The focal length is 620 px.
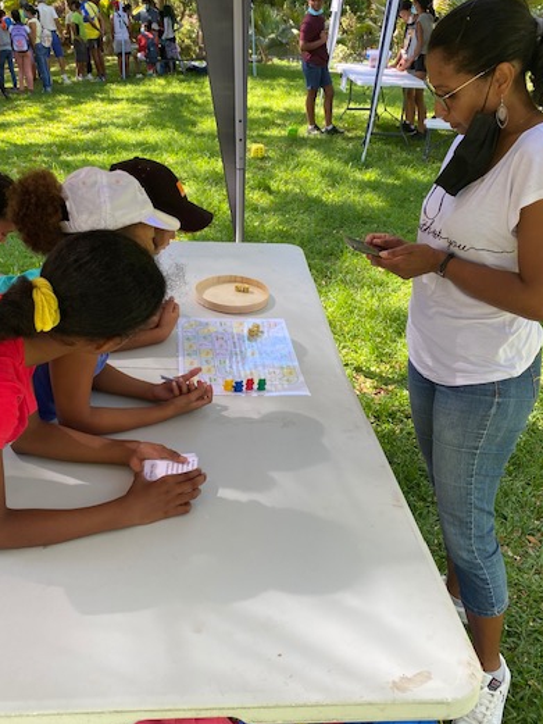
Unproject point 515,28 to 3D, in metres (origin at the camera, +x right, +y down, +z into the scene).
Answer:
(0.46, -0.63, 1.20)

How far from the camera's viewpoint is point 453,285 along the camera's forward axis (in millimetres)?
1369

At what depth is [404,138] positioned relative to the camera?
23.7ft

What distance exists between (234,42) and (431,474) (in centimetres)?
161

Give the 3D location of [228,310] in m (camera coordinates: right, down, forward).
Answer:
(-0.14, -0.16, 1.94)

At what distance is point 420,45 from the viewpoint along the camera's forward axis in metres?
7.21

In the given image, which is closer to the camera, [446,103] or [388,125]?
[446,103]

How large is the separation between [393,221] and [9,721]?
4.69m

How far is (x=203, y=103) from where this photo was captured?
9.30 meters

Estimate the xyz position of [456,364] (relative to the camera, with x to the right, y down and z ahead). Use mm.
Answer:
(409, 6, 1380)

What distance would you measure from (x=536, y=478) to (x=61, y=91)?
1047 centimetres

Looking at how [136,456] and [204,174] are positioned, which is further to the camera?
[204,174]

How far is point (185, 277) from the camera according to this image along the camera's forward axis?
2130mm

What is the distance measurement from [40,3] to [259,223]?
9.09 m

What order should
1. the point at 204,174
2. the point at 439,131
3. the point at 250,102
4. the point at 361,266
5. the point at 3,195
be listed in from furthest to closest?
the point at 250,102 → the point at 439,131 → the point at 204,174 → the point at 361,266 → the point at 3,195

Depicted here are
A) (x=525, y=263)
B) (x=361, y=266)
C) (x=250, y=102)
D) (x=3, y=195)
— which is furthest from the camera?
(x=250, y=102)

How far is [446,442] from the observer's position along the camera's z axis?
140cm

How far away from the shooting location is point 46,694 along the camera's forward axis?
80cm

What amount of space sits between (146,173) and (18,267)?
102 inches

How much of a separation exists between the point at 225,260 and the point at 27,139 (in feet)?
19.1

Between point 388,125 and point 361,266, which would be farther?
point 388,125

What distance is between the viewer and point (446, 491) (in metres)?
1.44

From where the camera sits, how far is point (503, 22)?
1192 mm
